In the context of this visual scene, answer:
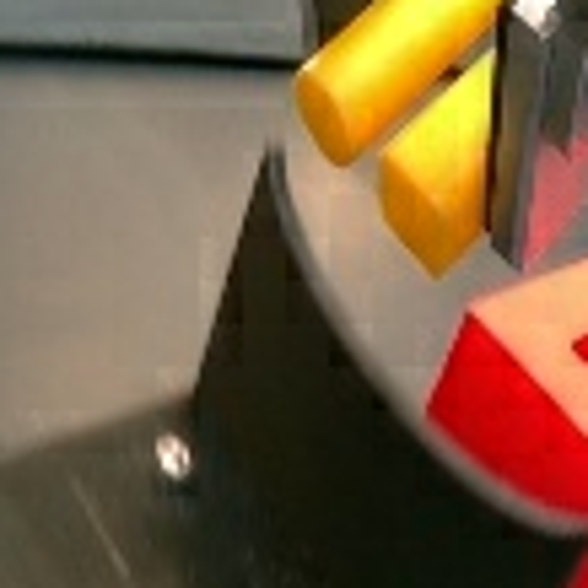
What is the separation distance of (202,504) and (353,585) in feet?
0.15

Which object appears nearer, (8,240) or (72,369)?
(72,369)

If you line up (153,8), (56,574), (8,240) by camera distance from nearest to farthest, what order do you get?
1. (56,574)
2. (8,240)
3. (153,8)

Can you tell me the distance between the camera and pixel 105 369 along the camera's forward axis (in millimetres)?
276

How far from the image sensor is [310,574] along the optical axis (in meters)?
0.24

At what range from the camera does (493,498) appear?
0.20m

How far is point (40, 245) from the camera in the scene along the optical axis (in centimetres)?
30.4

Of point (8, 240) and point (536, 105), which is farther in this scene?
point (8, 240)

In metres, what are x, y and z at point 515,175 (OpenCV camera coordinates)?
(0.032, -0.013, 0.120)

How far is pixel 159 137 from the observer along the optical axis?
38.5 cm

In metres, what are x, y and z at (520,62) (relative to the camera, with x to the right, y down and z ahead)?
(0.031, -0.024, 0.110)

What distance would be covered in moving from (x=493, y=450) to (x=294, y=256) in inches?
3.76

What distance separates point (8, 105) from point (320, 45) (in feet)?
0.79

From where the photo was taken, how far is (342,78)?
0.454ft

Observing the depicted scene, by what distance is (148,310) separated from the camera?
0.30 metres

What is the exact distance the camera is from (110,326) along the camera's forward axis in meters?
0.29

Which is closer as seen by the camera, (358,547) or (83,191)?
(358,547)

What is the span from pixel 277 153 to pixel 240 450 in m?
0.07

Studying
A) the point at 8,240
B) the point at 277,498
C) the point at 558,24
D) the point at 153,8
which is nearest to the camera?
the point at 558,24

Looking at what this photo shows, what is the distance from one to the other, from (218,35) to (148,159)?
0.348ft

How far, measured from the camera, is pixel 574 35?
105 mm

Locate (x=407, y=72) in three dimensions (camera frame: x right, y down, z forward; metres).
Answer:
(0.020, -0.029, 0.143)

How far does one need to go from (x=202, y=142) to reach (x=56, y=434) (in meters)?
0.17
